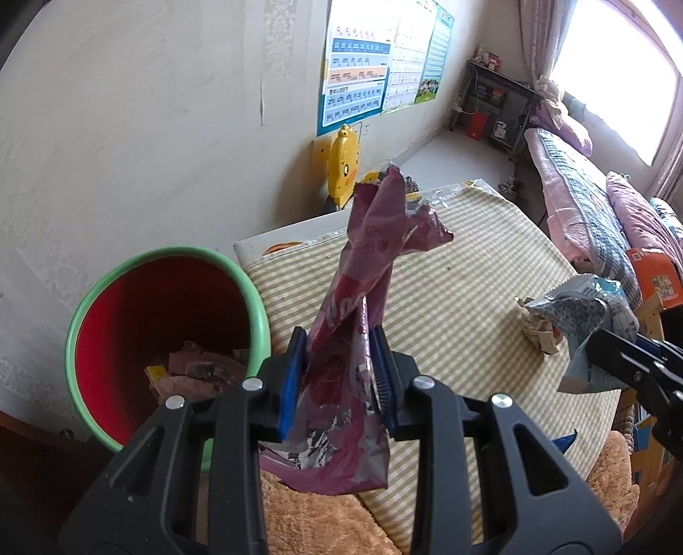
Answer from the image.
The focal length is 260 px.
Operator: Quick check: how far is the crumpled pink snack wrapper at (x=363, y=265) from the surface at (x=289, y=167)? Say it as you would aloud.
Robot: six hundred twelve millimetres
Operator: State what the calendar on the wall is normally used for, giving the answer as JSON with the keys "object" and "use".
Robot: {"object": "calendar", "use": "keeping track of dates"}
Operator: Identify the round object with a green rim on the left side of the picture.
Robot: It is an open trash bin with a red inside.
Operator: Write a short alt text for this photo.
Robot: A black gripper holds up a crumpled pink wrapper in front of a checked tabletop, with a bin to the left and a bed in the background.
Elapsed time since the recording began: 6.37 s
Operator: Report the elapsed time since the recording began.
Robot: 6.37 s
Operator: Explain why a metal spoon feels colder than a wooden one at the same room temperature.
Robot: Metal conducts heat away from the hand faster than wood does.
